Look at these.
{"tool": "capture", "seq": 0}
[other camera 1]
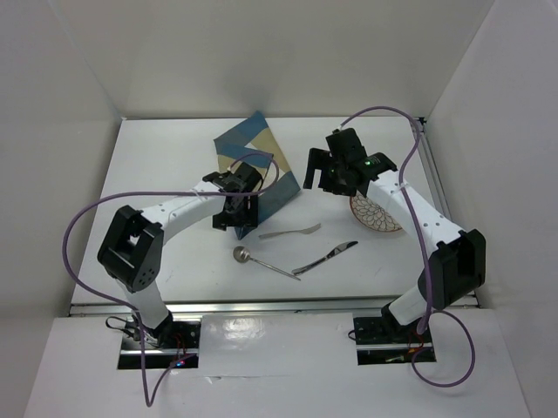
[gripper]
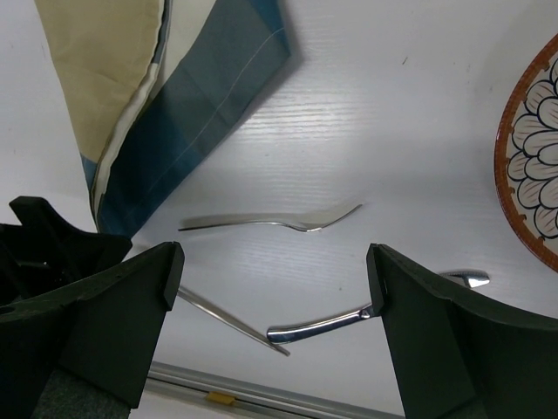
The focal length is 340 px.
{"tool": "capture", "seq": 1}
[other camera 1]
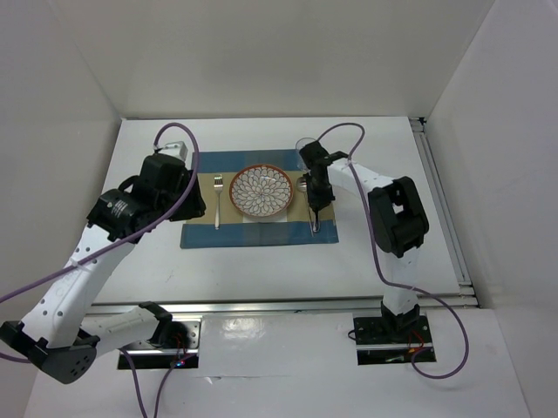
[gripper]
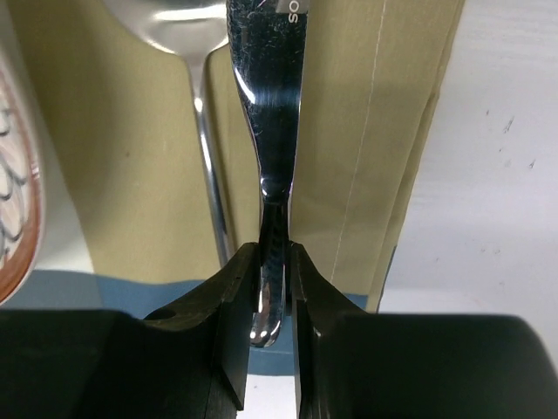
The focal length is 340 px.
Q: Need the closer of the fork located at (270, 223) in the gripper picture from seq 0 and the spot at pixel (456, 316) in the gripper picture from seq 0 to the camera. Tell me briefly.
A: Should be the spot at pixel (456, 316) in the gripper picture from seq 0.
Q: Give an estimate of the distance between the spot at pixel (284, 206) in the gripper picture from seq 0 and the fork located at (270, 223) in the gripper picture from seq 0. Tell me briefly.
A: They're about 0.022 m apart.
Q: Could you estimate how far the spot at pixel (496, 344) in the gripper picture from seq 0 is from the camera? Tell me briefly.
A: That's 0.062 m.
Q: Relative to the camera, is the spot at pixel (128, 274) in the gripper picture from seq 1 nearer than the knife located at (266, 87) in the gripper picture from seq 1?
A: Nope.
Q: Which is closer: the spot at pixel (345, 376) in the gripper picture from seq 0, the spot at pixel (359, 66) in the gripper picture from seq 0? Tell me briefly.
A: The spot at pixel (359, 66) in the gripper picture from seq 0 is the nearer one.
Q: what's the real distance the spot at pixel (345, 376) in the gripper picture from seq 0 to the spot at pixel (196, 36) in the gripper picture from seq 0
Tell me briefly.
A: Estimated: 0.366 m.
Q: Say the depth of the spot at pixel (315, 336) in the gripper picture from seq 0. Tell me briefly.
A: That's 0.357 m.
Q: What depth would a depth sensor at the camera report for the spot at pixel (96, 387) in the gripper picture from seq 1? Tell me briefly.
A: Close to 0.030 m.
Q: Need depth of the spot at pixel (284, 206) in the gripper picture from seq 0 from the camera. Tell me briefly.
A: About 0.329 m.
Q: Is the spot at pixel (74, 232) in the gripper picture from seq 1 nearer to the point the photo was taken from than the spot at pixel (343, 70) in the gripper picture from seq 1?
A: Nope.
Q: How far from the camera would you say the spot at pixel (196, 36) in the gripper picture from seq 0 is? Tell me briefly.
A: It's about 0.307 m away.
